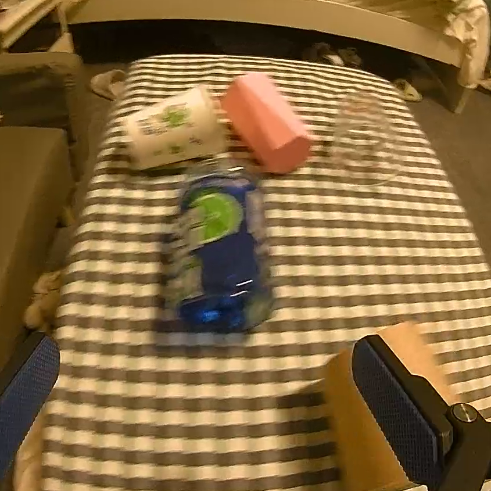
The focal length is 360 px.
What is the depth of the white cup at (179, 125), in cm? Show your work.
Physical size ≈ 8.1 cm
Edge pixels: (127, 137), (218, 117)
Size in the image = √((218 − 127)² + (137 − 117)²) = 93 px
Depth = focal length × physical size ÷ size in the image = 360 × 8.1 ÷ 93 = 31.4 cm
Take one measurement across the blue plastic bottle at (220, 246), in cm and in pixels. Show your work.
Physical size ≈ 12.3 cm
Edge pixels: (220, 162), (220, 332)
Size in the image = 332 − 162 = 170 px
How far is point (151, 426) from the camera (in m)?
0.210
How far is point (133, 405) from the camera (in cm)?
21.8
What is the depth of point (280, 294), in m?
0.269
